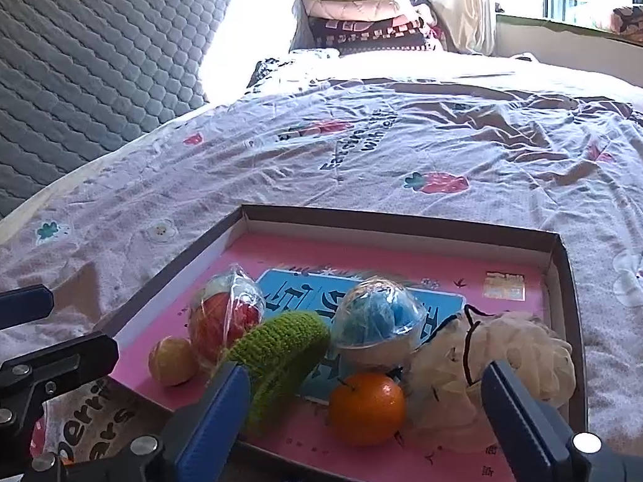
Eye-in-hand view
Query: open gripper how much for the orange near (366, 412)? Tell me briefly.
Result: Around 3.7 cm, I'd say.
